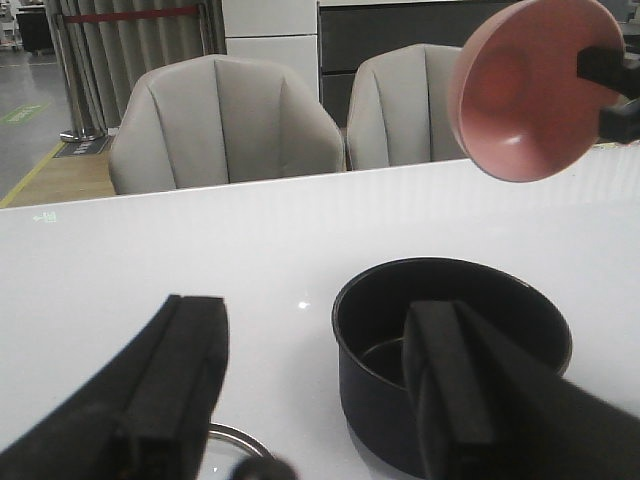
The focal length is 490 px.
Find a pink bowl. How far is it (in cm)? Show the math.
Pixel: (524, 89)
Opposite edges: (450, 90), (611, 90)
Size in pixels = 611 - 450 = 161 px
Real size: about 12.2 cm
Depth = focal length * real size / size in pixels = 490 * 12.2 / 161 = 37.1 cm
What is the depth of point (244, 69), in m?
1.068
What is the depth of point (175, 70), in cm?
102.9
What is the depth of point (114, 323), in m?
0.515
